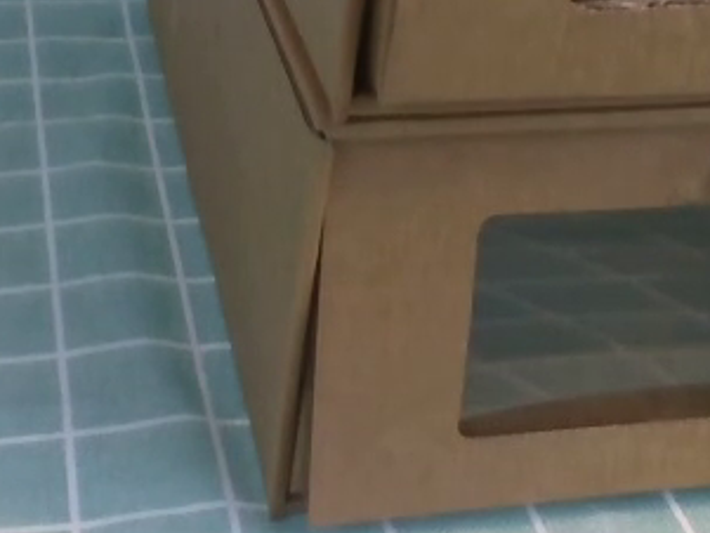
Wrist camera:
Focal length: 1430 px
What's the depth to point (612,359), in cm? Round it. It's 44 cm away.
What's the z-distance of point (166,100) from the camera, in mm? I'd say 650 mm.
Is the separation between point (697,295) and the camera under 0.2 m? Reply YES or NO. NO.
